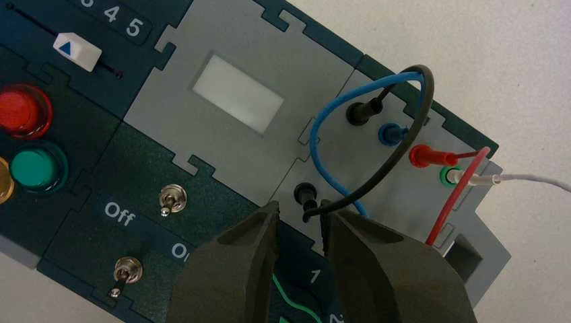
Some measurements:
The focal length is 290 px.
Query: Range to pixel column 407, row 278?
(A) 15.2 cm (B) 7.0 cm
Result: B
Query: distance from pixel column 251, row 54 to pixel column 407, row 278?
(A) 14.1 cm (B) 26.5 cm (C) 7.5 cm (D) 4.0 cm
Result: A
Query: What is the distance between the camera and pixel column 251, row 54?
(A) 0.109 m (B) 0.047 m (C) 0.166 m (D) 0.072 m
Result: C
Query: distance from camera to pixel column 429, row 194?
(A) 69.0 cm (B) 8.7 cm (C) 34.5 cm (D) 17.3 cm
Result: D
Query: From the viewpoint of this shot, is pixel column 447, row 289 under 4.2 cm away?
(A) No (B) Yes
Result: A
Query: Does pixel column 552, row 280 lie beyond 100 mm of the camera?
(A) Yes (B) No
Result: A
